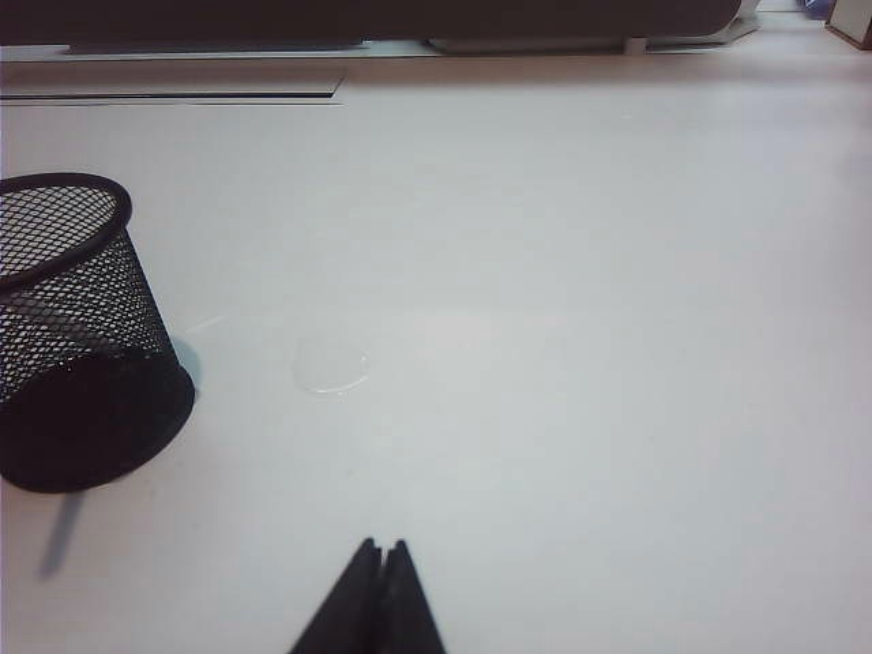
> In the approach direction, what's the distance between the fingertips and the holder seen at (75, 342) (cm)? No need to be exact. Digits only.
13
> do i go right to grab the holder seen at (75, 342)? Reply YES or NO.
NO
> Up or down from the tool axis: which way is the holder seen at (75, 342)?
down
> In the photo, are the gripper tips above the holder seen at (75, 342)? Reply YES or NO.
NO
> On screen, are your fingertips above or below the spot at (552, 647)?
above
